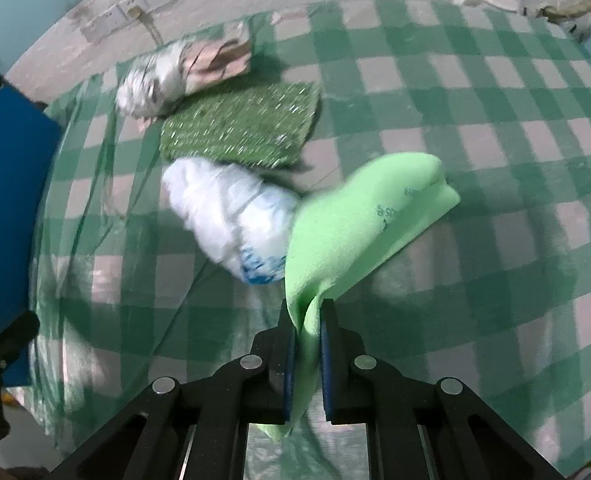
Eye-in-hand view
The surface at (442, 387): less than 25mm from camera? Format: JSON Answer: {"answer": false}
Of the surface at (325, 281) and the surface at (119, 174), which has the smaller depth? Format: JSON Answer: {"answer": "surface at (325, 281)"}
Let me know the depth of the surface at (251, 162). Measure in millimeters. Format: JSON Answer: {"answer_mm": 164}
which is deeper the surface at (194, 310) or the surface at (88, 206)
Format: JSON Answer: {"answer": "surface at (88, 206)"}
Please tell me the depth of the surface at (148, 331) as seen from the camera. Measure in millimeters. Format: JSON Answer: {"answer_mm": 162}
